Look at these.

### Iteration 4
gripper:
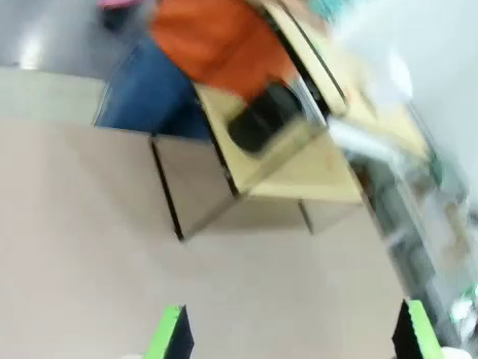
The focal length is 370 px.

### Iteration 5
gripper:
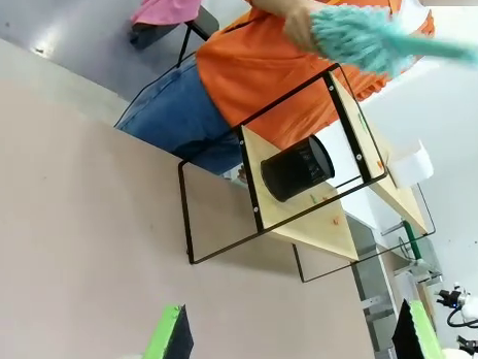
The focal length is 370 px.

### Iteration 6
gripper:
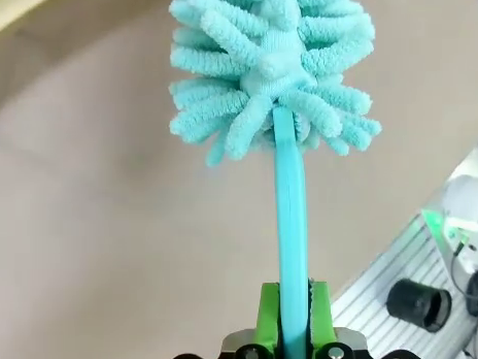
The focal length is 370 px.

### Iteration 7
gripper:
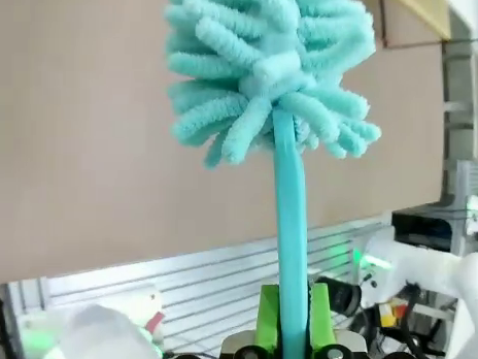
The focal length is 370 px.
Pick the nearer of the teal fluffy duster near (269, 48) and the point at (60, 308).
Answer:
the teal fluffy duster near (269, 48)
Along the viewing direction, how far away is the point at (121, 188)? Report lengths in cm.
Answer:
40.8 cm
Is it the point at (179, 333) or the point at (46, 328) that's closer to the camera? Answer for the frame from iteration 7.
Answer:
the point at (46, 328)
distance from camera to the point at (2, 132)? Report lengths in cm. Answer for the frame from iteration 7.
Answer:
31.8 cm
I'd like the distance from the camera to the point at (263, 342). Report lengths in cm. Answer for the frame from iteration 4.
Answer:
61.2 cm
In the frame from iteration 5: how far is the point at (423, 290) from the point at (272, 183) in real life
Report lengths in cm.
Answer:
226.1 cm
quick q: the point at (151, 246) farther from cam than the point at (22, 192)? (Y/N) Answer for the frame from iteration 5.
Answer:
Y
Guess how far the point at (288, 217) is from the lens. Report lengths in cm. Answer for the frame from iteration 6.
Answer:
12.3 cm
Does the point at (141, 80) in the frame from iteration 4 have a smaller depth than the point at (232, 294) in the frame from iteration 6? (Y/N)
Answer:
N
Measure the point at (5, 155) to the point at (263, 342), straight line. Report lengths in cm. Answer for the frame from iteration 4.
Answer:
52.3 cm
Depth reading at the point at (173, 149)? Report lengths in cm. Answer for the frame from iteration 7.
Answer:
45.0 cm
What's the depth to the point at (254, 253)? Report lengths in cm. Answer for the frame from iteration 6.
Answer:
39.7 cm
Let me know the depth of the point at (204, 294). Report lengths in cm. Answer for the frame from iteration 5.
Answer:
62.0 cm
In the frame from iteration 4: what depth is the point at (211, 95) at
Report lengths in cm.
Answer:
61.1 cm
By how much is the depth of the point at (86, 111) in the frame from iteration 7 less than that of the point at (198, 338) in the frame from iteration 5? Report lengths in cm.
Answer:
18.2 cm
